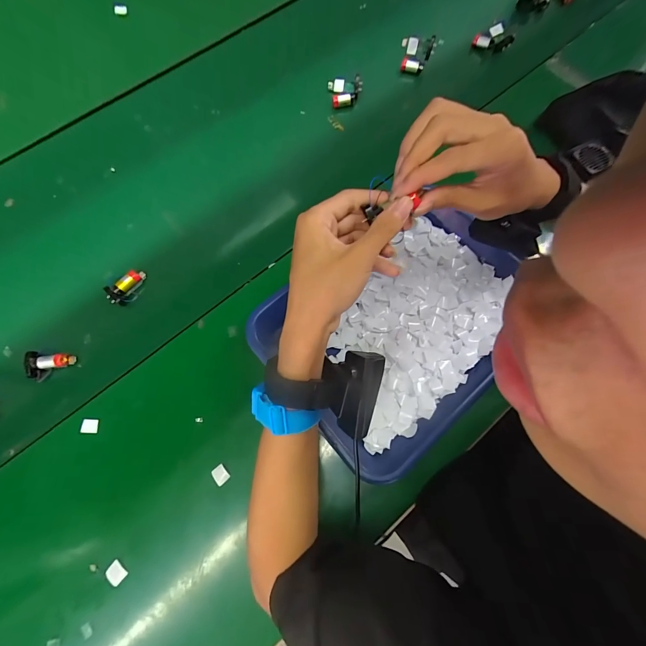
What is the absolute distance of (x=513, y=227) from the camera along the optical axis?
312mm

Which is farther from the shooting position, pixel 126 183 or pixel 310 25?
pixel 310 25

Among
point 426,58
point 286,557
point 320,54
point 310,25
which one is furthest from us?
point 320,54

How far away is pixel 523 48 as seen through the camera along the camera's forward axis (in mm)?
585

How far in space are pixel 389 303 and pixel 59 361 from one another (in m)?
0.42

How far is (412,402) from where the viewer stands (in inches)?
15.02

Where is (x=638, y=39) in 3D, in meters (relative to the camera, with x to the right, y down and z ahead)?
(0.668, -0.600, 0.681)

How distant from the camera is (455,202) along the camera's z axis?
265mm

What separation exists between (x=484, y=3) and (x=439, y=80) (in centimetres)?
63.9

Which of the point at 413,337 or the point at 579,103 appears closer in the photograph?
the point at 413,337

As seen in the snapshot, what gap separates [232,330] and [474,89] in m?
0.64

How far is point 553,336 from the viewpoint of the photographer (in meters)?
0.07

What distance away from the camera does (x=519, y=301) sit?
71mm

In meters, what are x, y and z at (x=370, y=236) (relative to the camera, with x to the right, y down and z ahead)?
(0.036, -0.066, 0.244)

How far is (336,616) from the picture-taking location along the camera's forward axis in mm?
208

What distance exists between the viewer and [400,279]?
42.4 centimetres

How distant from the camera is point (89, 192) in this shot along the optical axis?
502 mm

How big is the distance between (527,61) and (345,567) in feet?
2.77

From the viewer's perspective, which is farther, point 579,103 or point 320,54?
point 320,54

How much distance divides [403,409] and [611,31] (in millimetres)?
863

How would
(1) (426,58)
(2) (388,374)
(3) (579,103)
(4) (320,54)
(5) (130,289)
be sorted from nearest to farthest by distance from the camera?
1. (2) (388,374)
2. (5) (130,289)
3. (3) (579,103)
4. (1) (426,58)
5. (4) (320,54)

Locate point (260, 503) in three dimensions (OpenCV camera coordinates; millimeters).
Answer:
(-50, 145, 259)

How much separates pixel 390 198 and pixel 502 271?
0.25m
